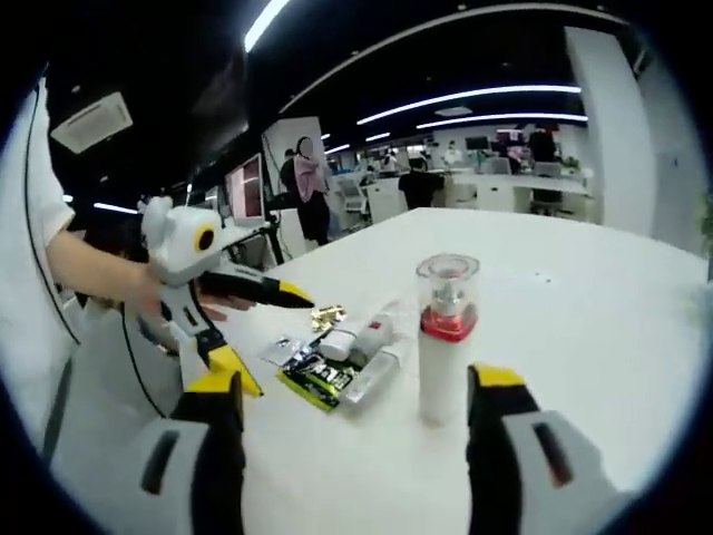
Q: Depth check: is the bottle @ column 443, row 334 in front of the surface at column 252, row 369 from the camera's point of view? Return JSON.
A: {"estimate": true}
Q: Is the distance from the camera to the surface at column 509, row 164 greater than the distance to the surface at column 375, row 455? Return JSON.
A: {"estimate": true}
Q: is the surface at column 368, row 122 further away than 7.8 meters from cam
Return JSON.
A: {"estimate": false}
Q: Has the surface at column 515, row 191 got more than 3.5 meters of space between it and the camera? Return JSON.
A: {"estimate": false}
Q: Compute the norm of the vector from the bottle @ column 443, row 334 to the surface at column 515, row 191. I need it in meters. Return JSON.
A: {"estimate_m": 2.31}
